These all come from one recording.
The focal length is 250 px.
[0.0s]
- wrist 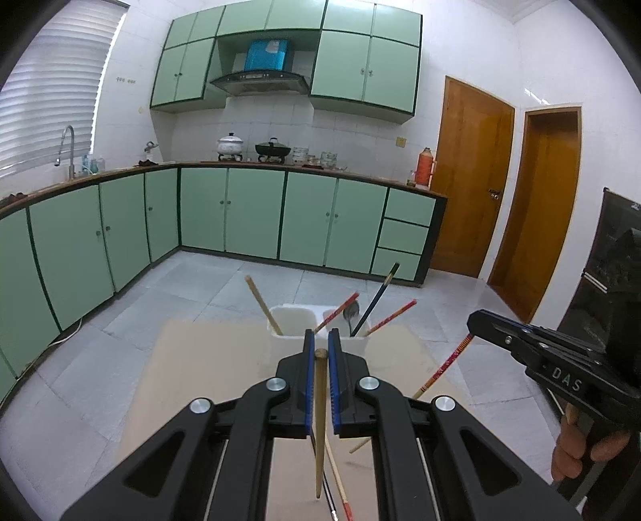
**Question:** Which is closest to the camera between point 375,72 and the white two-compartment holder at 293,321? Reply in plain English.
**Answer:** The white two-compartment holder at 293,321 is closer to the camera.

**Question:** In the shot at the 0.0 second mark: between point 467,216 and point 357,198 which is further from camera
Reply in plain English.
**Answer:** Point 467,216, by depth.

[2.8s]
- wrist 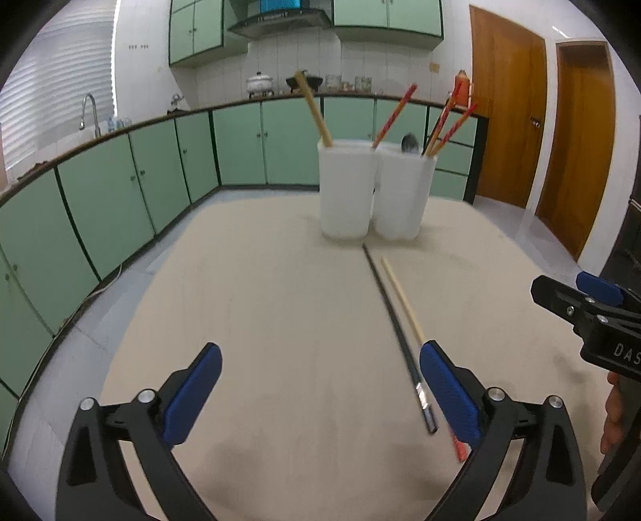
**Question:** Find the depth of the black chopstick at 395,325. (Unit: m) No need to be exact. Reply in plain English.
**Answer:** Looks like 0.2 meters.

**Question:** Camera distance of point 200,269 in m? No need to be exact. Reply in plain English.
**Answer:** I'd say 0.3 meters.

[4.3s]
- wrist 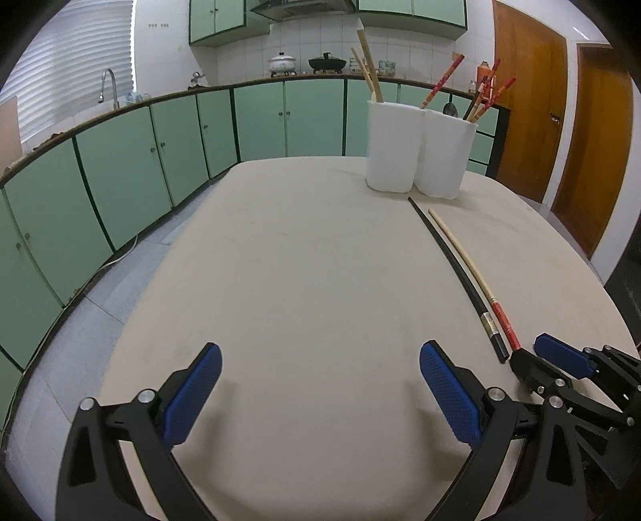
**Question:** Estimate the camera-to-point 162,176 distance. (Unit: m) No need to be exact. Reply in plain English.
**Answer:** About 1.2 meters.

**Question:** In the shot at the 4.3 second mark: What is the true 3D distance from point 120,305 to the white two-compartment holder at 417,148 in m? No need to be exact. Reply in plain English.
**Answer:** They're about 1.2 meters apart.

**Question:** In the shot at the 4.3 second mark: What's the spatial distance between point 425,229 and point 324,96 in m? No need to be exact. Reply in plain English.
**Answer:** The distance is about 1.7 meters.

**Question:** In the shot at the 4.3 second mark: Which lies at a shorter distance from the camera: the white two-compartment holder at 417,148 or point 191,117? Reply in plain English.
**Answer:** The white two-compartment holder at 417,148, by the look of it.

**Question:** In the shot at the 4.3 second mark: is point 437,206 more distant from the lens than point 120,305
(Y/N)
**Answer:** N.

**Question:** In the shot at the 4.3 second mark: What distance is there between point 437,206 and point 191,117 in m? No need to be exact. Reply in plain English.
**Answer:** approx 1.7 meters

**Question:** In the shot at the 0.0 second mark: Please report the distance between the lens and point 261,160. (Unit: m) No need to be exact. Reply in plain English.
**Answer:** About 1.9 meters from the camera.

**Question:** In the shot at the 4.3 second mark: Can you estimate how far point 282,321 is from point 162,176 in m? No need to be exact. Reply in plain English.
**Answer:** Best guess: 1.5 meters.

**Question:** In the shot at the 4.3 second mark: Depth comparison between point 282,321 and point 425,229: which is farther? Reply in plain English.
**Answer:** Point 425,229 is the more distant one.

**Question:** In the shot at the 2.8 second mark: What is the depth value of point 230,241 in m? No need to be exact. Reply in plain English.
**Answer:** 0.3 meters.

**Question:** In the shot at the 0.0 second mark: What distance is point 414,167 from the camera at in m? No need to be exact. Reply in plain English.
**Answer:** I'd say 2.0 meters.

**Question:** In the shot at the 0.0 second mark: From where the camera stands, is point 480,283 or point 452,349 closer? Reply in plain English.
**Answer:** Point 452,349 is nearer.

